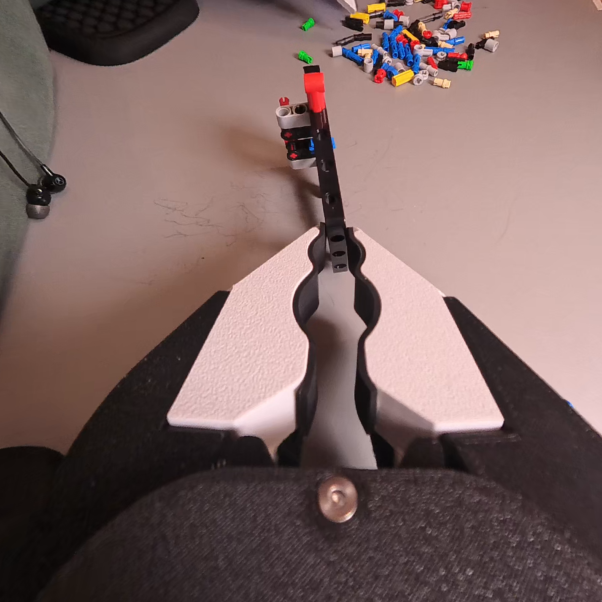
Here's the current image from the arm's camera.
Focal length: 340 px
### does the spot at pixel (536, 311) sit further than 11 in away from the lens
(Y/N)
N.

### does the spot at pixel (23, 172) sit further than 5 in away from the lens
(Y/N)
Y.

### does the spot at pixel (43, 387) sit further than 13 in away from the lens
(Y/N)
N.

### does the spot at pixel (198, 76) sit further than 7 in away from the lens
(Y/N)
Y.

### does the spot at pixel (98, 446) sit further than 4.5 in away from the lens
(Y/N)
N.

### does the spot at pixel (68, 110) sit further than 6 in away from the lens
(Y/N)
Y.

